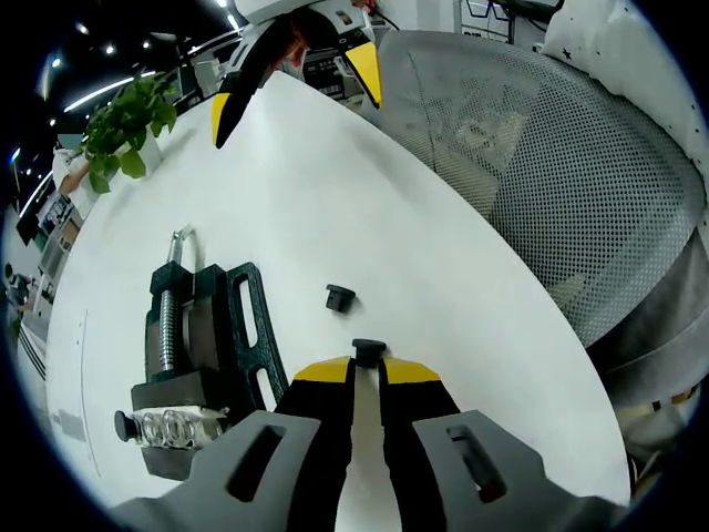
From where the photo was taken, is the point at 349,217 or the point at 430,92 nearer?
the point at 349,217

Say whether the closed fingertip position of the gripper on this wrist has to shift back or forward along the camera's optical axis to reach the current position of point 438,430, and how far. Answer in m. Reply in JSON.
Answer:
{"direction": "back", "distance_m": 0.065}

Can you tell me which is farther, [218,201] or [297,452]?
[218,201]

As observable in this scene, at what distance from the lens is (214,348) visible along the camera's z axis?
0.371 ft

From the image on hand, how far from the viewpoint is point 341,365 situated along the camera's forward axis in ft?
0.322

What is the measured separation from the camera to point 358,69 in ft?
0.375

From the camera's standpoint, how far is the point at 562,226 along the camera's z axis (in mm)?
144

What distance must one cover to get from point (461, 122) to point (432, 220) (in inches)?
4.99

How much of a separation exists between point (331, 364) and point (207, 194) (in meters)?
0.291

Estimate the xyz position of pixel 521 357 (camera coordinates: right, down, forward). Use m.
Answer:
(0.101, 0.063, 0.115)

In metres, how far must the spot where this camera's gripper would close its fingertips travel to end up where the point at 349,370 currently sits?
0.022

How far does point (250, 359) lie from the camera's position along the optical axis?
0.127m

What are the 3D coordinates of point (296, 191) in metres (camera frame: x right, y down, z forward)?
(-0.070, -0.071, 0.231)

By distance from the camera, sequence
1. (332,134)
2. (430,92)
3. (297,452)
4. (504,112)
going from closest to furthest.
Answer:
(297,452) → (504,112) → (430,92) → (332,134)

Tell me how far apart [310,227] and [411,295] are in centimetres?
10.3

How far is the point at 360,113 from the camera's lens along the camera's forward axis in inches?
13.62

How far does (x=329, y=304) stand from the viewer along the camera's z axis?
14.4cm

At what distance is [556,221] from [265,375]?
0.252 m

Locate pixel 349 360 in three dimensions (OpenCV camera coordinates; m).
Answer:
(-0.006, 0.049, 0.105)

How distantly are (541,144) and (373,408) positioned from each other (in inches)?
9.59

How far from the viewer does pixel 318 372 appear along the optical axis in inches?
3.55

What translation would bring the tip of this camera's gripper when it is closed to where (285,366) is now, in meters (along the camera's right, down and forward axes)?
(-0.052, 0.009, 0.015)

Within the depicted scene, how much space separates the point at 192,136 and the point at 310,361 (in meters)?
0.759

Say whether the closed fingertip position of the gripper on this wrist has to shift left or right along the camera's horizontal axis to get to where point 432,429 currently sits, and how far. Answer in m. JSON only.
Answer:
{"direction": "right", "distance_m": 0.016}

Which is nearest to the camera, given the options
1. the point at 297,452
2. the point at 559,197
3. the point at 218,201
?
the point at 297,452

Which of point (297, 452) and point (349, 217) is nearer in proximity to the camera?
point (297, 452)

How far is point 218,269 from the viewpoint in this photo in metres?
0.157
